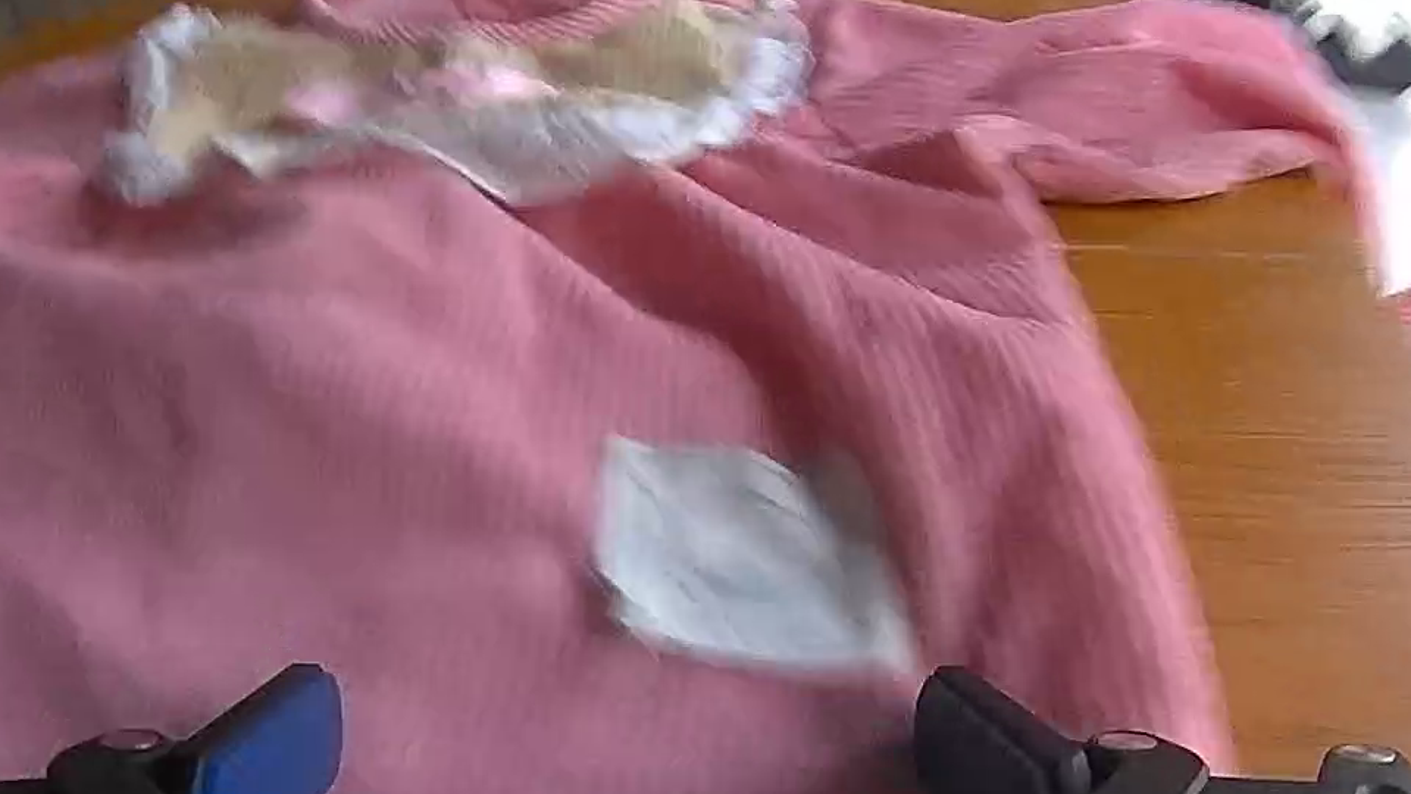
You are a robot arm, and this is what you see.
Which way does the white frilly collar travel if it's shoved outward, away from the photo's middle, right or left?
left
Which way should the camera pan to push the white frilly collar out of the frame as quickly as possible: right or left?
right
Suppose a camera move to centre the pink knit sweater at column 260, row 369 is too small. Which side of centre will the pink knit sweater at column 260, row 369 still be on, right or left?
left
